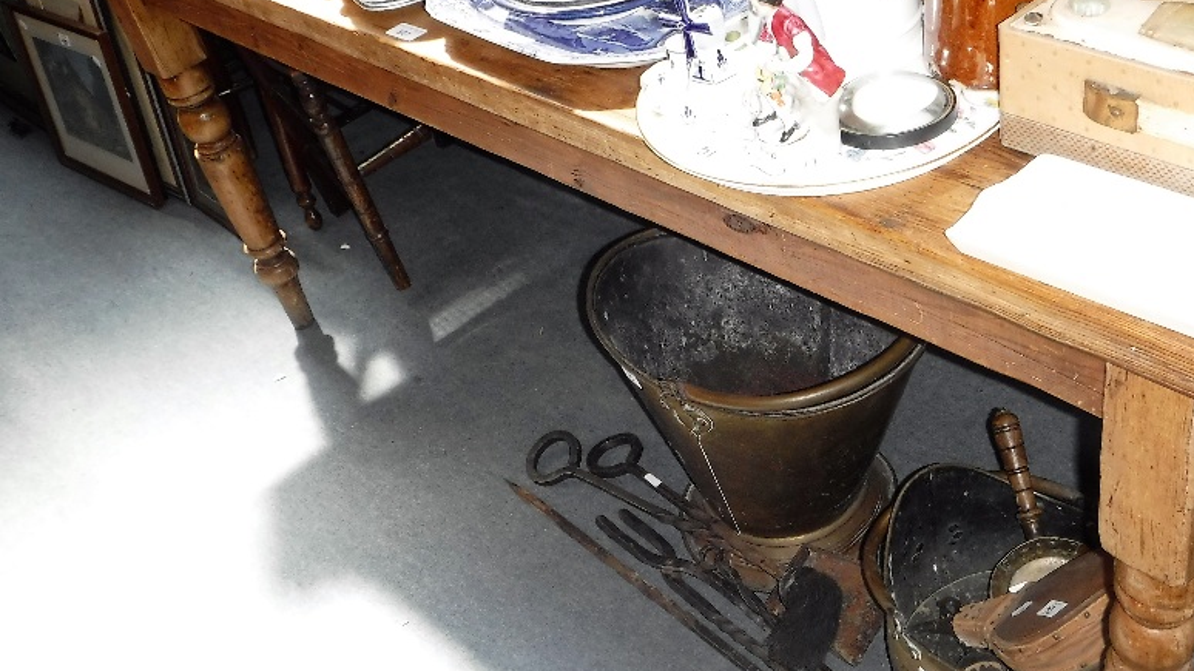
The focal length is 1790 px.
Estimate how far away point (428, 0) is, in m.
1.932
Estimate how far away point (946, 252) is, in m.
1.555
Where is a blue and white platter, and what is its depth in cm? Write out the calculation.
Pixel: (588, 25)
Edge pixels: (428, 10), (739, 13)
Apparent span = √((739 - 428)² + (13 - 10)²) = 311 px
Real span ≈ 32.3 cm
Distance = focal length × real span / apparent span = 1790 × 32.3 / 311 = 185.9 cm
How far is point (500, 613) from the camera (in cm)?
235.4
